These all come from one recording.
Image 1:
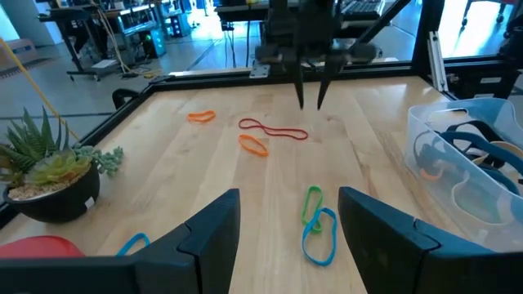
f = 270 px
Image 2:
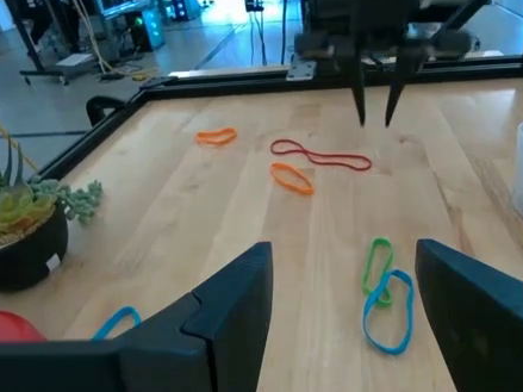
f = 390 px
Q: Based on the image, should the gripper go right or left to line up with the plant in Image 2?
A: Left.
